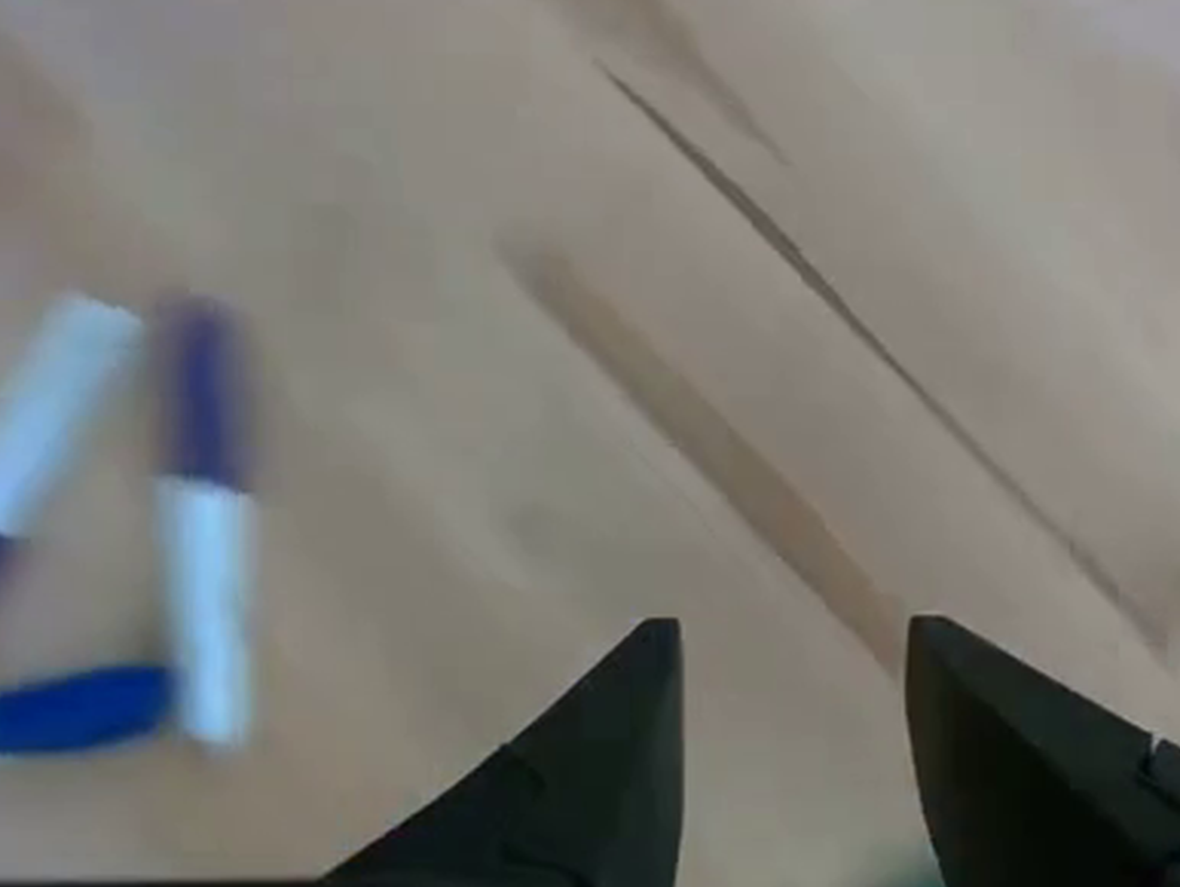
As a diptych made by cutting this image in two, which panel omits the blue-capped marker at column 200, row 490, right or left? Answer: right
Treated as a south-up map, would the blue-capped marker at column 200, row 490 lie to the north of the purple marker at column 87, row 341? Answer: yes
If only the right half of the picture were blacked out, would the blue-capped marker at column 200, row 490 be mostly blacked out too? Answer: no
